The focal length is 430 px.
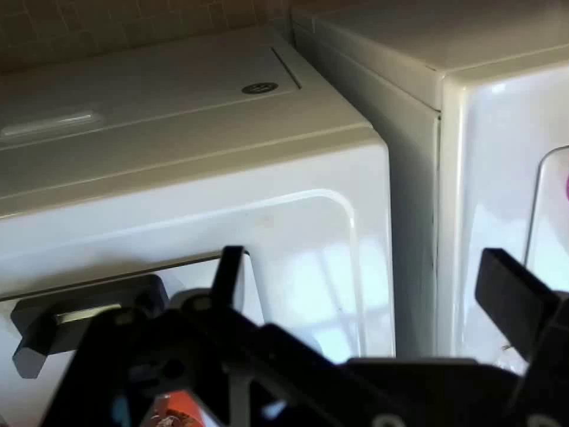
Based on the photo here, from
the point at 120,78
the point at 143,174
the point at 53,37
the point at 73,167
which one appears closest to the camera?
the point at 143,174

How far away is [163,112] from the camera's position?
1.818 ft

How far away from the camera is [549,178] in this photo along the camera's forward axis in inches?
16.62

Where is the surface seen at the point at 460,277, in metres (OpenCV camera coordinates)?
(0.185, 0.067, 0.461)

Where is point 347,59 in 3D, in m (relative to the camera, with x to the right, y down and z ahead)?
(0.092, -0.225, 0.637)

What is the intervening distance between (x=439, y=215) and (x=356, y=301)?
0.12 metres

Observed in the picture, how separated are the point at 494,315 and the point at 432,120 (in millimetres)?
307

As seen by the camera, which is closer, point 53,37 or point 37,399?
point 37,399

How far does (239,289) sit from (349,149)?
0.26 m

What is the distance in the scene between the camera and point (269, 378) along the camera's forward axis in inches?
3.28

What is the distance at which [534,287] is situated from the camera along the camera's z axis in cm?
12.8

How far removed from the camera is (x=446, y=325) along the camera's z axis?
19.93 inches

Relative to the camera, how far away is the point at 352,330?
479 mm

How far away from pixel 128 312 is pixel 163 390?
2.4 cm

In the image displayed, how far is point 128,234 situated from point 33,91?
0.64 m

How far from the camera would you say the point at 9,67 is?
115.5 centimetres

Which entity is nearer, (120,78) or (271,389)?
(271,389)

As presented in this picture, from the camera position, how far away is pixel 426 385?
89 millimetres

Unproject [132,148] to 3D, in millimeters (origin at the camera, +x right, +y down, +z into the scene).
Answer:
(-160, -68, 455)

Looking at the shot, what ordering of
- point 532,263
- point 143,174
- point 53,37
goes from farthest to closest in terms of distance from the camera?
1. point 53,37
2. point 532,263
3. point 143,174

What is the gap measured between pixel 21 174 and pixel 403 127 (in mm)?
406

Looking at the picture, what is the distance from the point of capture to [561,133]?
0.40 meters

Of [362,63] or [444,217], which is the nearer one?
[444,217]
